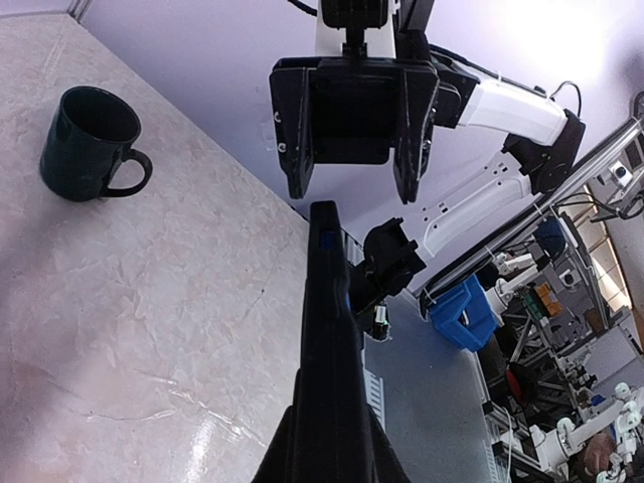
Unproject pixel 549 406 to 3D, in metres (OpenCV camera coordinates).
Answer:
(2.213, 1.597, 2.725)

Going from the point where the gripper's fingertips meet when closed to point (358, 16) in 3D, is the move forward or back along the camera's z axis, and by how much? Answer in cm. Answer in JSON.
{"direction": "forward", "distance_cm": 6.5}

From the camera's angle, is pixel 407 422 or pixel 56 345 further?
pixel 407 422

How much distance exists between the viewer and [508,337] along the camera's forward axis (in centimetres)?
359.7

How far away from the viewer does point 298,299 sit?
1.599ft

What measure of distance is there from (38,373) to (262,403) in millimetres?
211

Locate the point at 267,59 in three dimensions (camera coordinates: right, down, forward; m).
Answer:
(-0.102, -0.331, 0.583)

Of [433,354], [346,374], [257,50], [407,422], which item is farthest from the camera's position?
[433,354]

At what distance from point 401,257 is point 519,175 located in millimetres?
209

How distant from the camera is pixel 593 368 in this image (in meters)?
2.697

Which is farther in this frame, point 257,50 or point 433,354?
point 433,354

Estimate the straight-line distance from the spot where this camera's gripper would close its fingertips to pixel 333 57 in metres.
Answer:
0.197

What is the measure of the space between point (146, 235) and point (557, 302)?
4194mm

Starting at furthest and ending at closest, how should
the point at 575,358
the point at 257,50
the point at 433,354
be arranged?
the point at 575,358 → the point at 433,354 → the point at 257,50

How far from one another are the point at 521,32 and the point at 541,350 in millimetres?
3687

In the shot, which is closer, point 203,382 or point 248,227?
point 203,382

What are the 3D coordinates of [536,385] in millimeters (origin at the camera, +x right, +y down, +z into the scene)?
(1882, 1264, 2567)

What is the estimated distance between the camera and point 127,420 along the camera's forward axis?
8.49 inches

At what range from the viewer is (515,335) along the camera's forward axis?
355.3cm

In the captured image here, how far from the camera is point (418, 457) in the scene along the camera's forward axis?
43.4cm

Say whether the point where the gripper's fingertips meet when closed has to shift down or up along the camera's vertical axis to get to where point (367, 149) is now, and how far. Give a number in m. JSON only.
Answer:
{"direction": "up", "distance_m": 0.108}

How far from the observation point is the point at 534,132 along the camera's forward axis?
1.216 feet

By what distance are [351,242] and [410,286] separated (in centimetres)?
18.5

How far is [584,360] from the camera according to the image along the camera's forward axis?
2.722m

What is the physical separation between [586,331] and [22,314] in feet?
13.516

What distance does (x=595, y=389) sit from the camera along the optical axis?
257.8 centimetres

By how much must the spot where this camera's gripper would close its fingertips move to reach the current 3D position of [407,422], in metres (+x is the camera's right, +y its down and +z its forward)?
(0.123, 0.216, 0.378)
